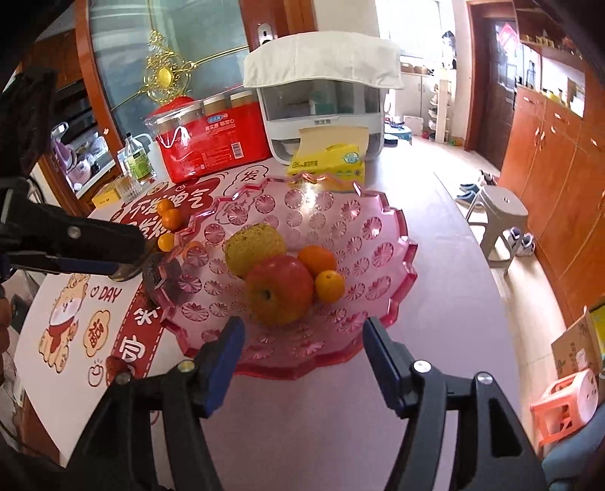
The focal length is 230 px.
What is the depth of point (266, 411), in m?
0.18
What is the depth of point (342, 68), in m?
0.30
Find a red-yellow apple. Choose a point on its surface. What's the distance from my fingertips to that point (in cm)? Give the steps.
Where the fingertips would meet: pixel (305, 323), depth ≈ 12.9 cm
Red-yellow apple: pixel (280, 283), depth ≈ 20.7 cm
Forward = object depth − fingertip depth = 20.7 − 12.9 = 7.8 cm
Right of the fingertips ≈ -2.2 cm
Down from the fingertips ≈ -1.5 cm
Total distance = √(forward² + right² + down²) = √(7.8² + (-2.2)² + (-1.5)²) = 8.2 cm
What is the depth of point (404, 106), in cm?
234.2
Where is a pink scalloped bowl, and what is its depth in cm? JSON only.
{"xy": [198, 294], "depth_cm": 23.9}
